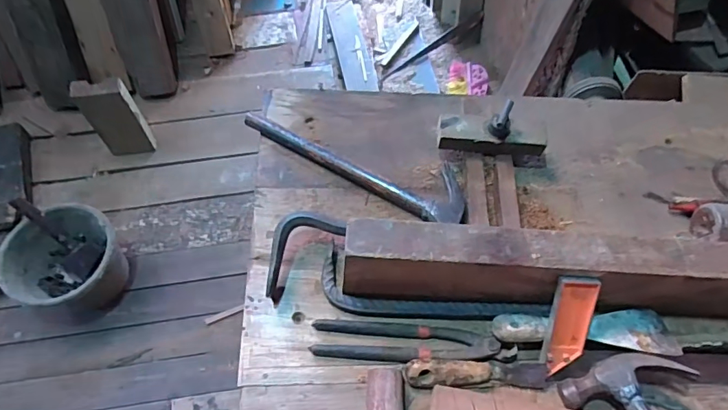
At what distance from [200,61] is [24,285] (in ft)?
3.175

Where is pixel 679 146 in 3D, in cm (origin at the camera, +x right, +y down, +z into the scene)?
(46.3, -8.6, 68.9)

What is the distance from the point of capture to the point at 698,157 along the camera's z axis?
2.235 ft

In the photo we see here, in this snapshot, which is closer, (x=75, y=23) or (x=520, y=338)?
(x=520, y=338)

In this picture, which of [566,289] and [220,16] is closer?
[566,289]

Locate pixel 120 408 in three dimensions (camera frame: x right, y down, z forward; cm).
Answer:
(-63.5, 53.4, 126.4)

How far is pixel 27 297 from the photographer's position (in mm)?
1246

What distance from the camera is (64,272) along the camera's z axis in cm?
132.5

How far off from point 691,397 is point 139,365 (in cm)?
128.1

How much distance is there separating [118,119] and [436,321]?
132.7 centimetres

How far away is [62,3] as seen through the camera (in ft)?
5.127

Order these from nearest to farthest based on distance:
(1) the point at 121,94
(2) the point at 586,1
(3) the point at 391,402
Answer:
1. (3) the point at 391,402
2. (2) the point at 586,1
3. (1) the point at 121,94

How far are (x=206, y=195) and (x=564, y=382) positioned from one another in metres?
1.310

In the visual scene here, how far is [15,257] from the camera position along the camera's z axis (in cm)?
126.8

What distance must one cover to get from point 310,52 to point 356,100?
4.060 ft

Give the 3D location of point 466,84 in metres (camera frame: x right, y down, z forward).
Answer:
(0.344, -0.403, 1.598)

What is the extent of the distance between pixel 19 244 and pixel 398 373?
1220mm

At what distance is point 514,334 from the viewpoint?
508 millimetres

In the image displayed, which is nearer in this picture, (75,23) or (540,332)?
(540,332)

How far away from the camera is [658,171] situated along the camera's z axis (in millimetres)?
672

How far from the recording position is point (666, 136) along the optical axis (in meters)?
0.706

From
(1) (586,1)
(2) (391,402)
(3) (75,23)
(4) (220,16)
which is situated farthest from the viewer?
(4) (220,16)

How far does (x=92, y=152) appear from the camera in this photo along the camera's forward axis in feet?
5.300
